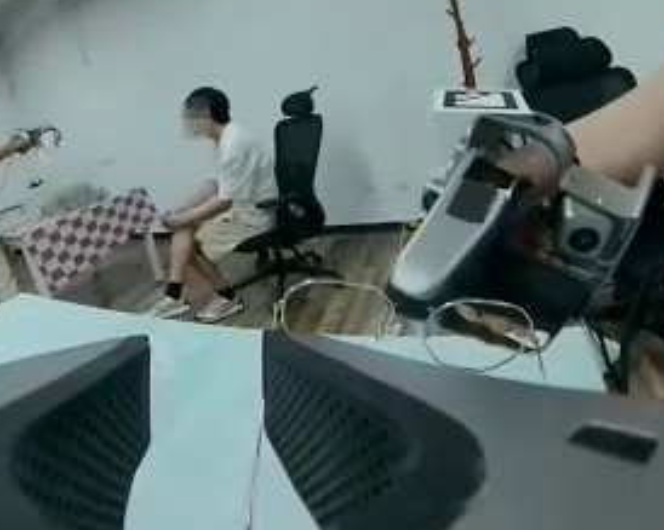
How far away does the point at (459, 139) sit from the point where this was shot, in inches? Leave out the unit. 9.8
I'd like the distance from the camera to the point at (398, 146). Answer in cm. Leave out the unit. 248.4
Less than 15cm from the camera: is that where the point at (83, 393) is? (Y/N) Y
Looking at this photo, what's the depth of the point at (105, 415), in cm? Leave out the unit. 7.5
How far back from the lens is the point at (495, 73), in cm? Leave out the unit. 215.1
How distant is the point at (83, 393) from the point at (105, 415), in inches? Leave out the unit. 0.4
